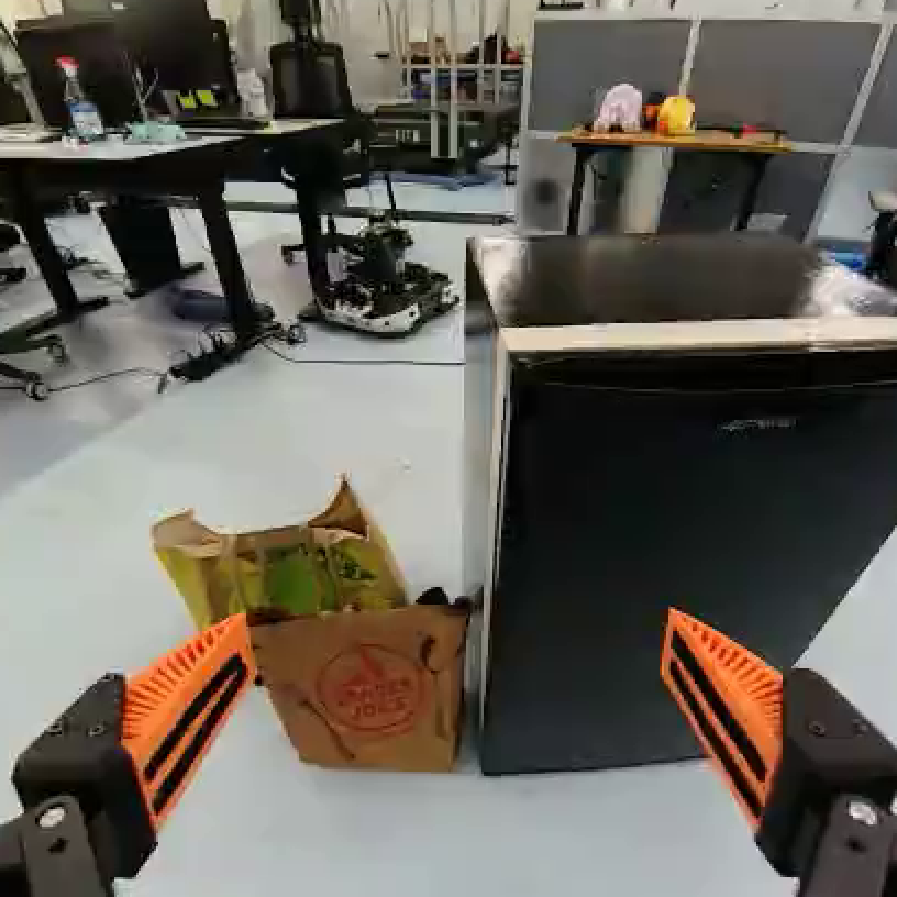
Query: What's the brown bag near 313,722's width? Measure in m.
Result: Roughly 0.321 m.
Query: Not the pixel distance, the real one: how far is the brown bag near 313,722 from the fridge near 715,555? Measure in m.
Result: Roughly 0.689 m.
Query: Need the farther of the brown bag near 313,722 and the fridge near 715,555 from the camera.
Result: The brown bag.
